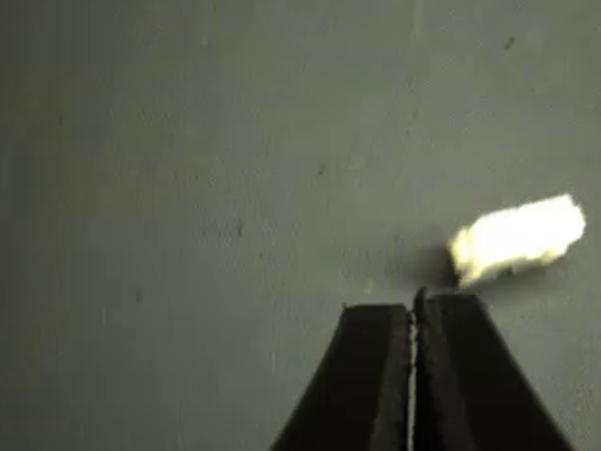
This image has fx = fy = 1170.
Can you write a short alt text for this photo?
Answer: A small pale object lies on a plain grey surface near the tips of a dark gripper.
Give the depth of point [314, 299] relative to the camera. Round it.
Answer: Around 31 cm.
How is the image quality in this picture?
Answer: The picture is dim and blurry, with the pale object overexposed.
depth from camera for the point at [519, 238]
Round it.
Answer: I'd estimate 27 cm.
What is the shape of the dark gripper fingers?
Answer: They taper towards their tips, with a narrow gap between them.
